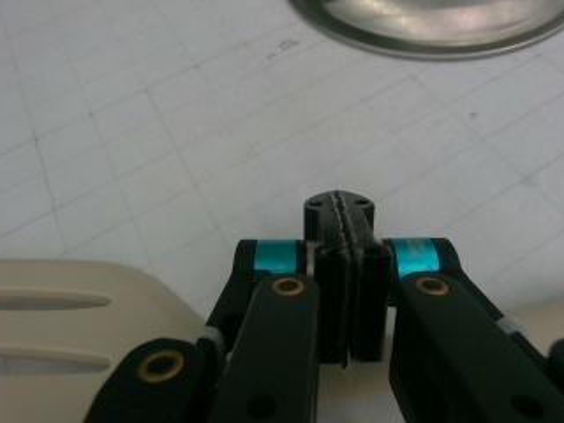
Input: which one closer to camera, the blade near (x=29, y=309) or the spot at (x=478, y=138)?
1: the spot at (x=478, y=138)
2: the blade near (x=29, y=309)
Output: 2
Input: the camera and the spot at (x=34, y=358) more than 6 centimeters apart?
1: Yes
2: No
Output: 1
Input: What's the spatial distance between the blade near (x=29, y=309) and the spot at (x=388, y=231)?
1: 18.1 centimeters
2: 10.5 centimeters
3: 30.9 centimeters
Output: 2
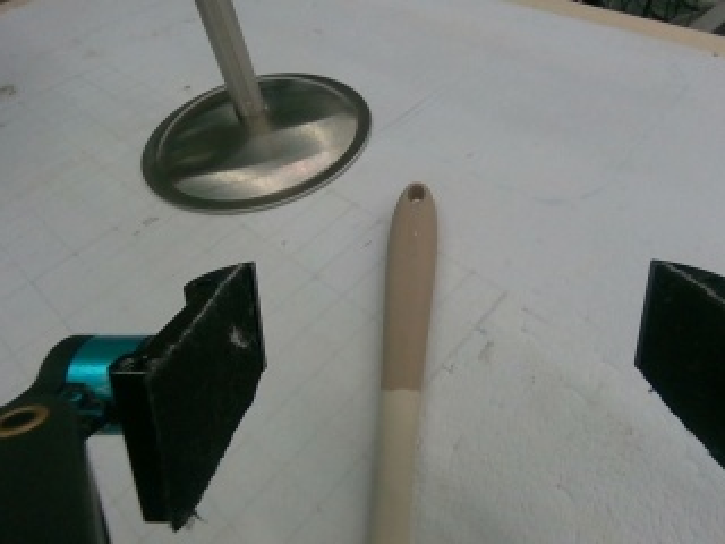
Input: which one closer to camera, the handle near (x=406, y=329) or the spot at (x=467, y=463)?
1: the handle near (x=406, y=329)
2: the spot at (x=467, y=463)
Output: 2
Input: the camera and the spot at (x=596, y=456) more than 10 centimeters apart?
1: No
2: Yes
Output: 2
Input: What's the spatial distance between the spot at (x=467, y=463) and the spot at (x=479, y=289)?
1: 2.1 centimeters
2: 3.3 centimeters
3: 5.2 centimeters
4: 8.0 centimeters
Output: 4
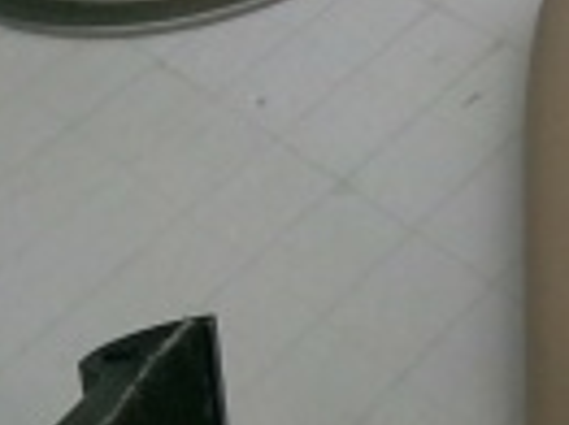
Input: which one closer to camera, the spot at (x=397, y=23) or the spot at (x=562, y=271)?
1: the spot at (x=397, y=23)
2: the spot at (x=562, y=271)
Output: 2
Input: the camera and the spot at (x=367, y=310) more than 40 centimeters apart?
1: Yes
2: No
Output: 2
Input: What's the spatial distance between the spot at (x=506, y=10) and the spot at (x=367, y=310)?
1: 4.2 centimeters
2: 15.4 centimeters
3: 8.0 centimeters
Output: 3
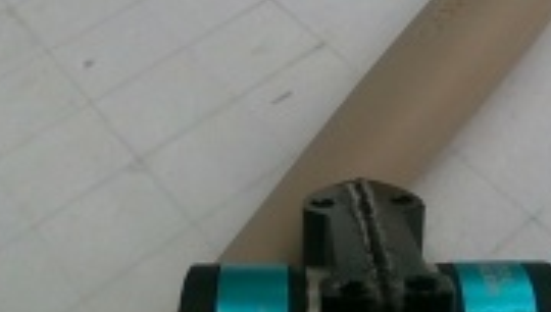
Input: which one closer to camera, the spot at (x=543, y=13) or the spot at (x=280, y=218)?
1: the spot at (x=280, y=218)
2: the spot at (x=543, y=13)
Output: 1
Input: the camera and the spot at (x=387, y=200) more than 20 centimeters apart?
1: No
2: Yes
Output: 1
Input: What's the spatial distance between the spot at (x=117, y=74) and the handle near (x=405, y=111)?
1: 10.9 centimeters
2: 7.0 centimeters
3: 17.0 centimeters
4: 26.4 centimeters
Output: 2
